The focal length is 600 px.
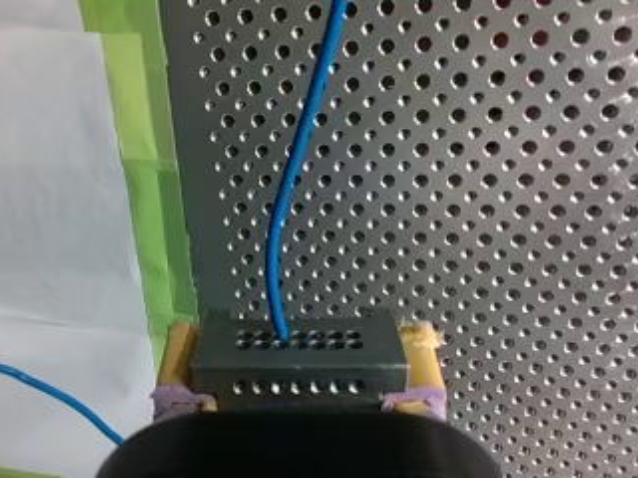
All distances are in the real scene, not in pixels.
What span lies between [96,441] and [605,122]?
19.53 inches

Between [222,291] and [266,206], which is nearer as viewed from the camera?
[266,206]

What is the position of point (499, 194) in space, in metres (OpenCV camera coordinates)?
(0.109, -0.027, 0.370)

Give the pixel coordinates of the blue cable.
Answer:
(296,162)

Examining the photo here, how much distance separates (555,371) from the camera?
423mm

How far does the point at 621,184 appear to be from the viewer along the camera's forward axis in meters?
0.355

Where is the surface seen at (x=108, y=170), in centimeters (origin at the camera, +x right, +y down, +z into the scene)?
(-14.6, -4.8, 41.4)

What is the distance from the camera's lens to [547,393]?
43.2 centimetres

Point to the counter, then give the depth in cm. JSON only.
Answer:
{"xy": [515, 200], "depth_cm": 37.0}

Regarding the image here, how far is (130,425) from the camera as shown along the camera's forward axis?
533mm

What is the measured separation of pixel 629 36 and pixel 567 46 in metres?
0.030

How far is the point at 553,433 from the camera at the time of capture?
1.477ft

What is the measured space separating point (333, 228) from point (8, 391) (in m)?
0.380

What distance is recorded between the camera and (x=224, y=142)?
1.264 ft

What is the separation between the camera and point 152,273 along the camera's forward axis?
446mm

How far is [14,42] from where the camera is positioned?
382mm

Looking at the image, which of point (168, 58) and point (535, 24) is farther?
point (168, 58)

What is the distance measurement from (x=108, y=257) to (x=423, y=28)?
0.914ft
